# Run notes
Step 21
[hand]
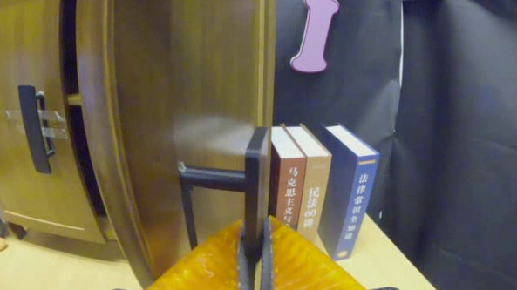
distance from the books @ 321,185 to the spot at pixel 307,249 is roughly 34.1 cm
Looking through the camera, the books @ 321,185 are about 44.5 cm away.
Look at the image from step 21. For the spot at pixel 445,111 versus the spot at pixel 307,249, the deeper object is the spot at pixel 445,111.
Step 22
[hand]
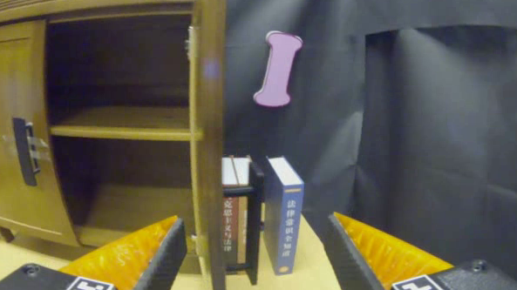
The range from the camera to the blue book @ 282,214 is 52.2 cm.
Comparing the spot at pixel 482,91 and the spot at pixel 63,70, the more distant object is the spot at pixel 63,70.
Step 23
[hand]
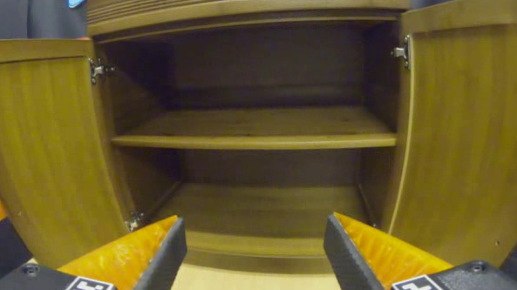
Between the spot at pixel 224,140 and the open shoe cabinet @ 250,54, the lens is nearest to the spot at pixel 224,140.
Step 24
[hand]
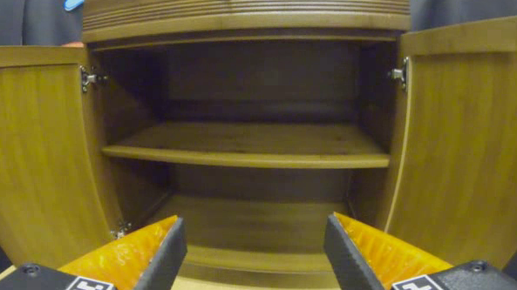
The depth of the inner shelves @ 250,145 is 53.5 cm.
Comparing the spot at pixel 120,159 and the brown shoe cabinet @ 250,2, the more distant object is the spot at pixel 120,159.
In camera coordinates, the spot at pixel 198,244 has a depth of 64.6 cm.
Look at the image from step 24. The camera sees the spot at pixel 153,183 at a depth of 77.4 cm.
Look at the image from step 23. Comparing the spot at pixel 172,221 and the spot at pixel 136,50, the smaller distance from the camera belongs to the spot at pixel 172,221.
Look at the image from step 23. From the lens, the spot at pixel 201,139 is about 51.3 cm away.
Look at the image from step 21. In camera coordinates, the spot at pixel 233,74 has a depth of 22.3 cm.
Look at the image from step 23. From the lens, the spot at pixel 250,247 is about 58.7 cm away.
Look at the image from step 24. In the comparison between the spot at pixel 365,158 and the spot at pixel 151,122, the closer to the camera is the spot at pixel 365,158.
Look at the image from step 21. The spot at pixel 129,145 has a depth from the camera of 10.0 cm.
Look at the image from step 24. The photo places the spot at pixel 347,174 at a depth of 82.3 cm.
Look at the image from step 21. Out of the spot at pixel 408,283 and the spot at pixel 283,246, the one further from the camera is the spot at pixel 408,283.
